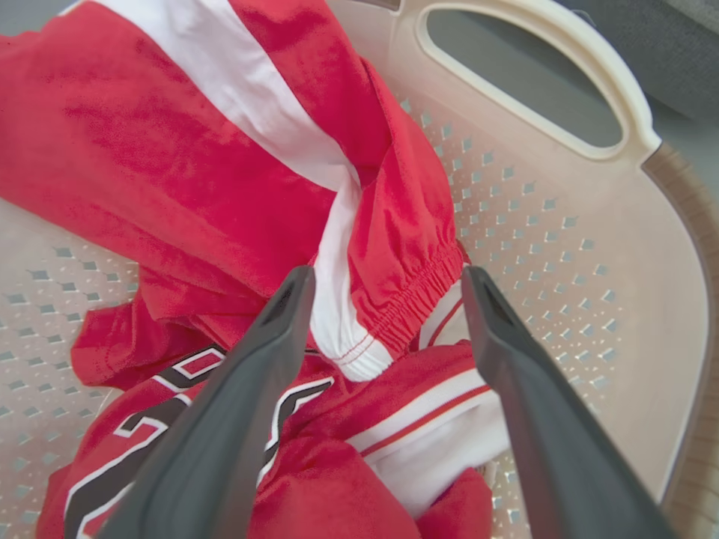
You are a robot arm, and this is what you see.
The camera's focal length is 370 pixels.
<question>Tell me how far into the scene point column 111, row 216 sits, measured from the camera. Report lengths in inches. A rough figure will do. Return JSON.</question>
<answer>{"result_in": 6}</answer>
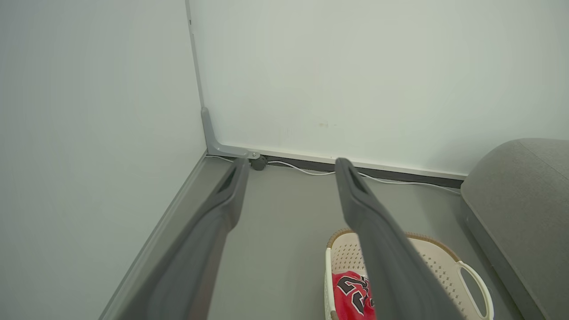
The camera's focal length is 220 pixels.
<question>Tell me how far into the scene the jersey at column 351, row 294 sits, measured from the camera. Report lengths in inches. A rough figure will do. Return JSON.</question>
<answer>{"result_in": 15}</answer>
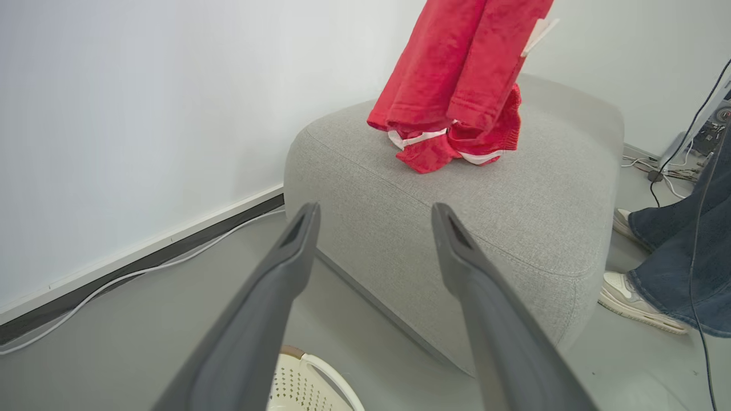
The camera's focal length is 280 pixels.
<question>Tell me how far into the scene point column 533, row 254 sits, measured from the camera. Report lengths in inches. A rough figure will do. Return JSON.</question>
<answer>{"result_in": 13}</answer>
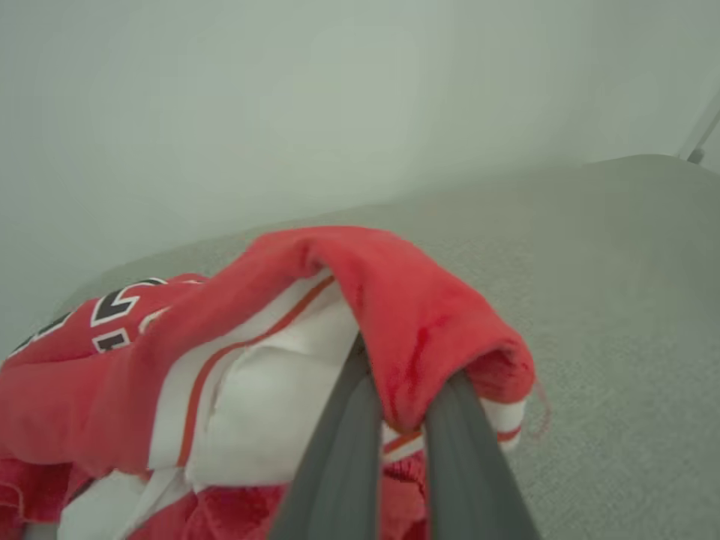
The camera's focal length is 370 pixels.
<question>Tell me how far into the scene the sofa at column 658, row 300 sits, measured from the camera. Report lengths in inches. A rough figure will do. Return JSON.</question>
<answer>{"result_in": 12}</answer>
